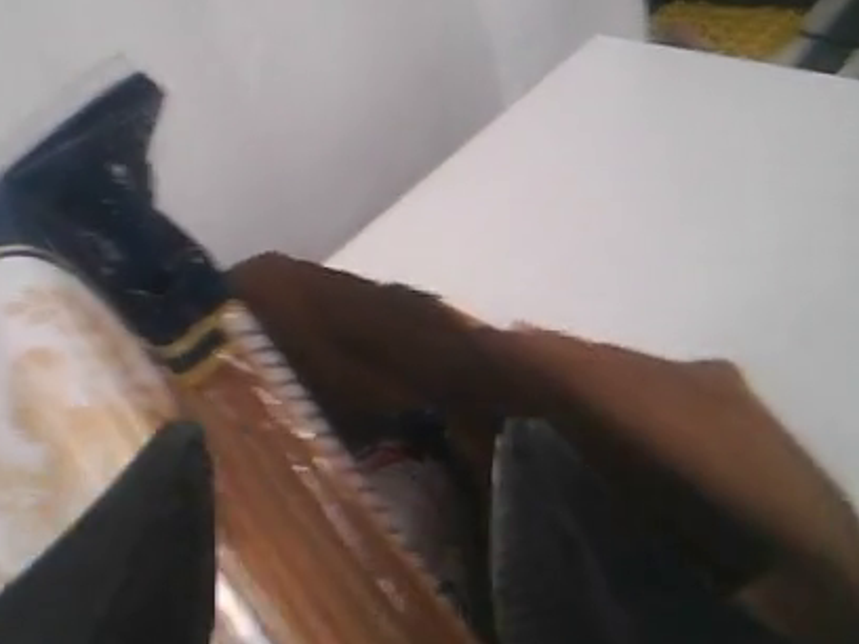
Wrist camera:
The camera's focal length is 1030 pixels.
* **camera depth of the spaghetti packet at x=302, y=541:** 0.177 meters
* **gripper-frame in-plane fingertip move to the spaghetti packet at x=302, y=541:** 0.008 meters left, 0.042 meters down
